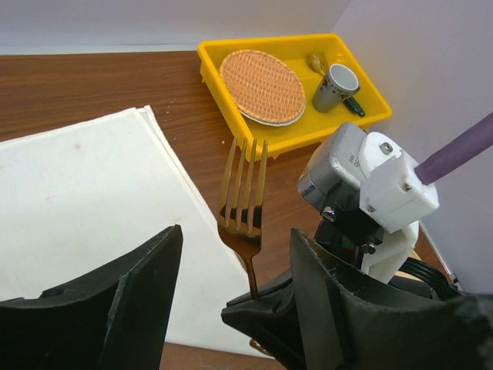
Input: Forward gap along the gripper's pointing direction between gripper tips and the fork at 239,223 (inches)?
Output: Approximately 0.4 inches
